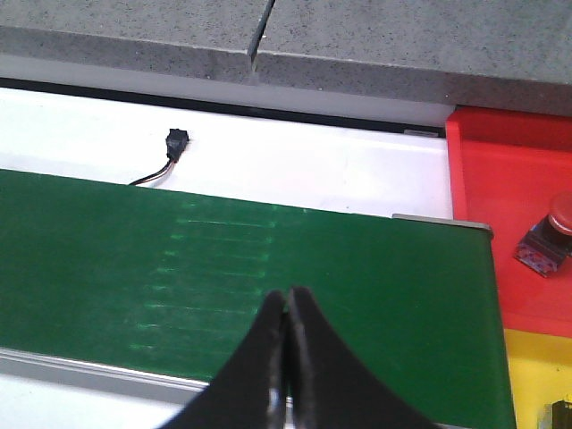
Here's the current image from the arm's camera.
> Could you work out how far sideways the hand needs to shift to line up with the yellow tray at (x=536, y=374)? Round it. Don't use digits.
right twenty centimetres
> Could you work out how far sideways the hand needs to shift to line up with the red tray at (x=510, y=206)? Round it. Don't use digits.
right twenty-three centimetres
> What vertical offset, in the gripper frame, lies between the yellow tray at (x=536, y=374) and the gripper's approach axis? Round it. Don't use digits.
down eighteen centimetres
> How far in front of the tool tip does the red tray at (x=510, y=206) sit along the gripper's pointing direction, ignoring sideways offset? Round it. Don't use digits.
thirty-three centimetres
